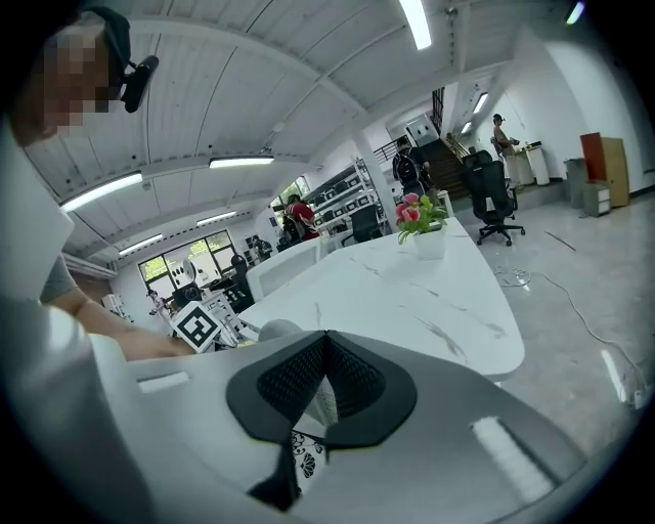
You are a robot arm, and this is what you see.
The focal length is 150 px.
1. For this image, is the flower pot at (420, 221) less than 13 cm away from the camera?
no
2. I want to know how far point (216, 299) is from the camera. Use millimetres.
around 1334 mm
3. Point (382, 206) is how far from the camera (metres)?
around 3.071 m
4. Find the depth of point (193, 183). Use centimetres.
around 237.6 cm
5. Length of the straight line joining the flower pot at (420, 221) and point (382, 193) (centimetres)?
around 309.7 cm
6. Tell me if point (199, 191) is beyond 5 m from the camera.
no
